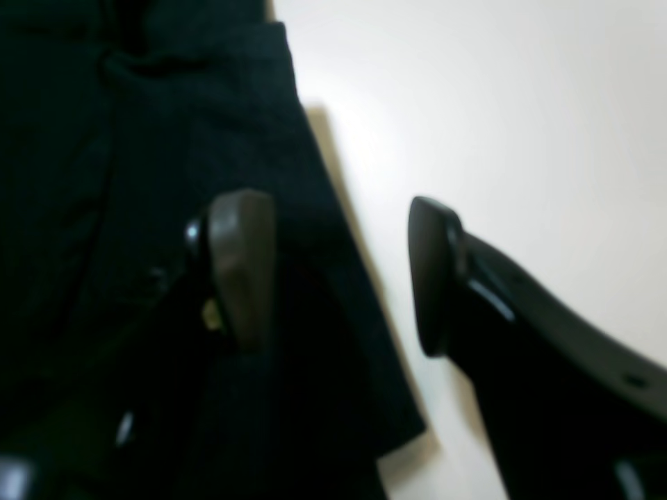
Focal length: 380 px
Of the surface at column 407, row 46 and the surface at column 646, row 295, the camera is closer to the surface at column 646, row 295.
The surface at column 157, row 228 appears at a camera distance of 15.0 centimeters.
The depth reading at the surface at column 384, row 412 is 12.6 centimeters.
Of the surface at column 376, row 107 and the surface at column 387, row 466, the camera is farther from the surface at column 376, row 107.
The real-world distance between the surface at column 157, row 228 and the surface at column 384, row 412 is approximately 10.9 centimeters.
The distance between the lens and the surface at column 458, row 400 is 13.0 centimeters.
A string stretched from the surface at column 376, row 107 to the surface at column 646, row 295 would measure 12.1 centimeters.
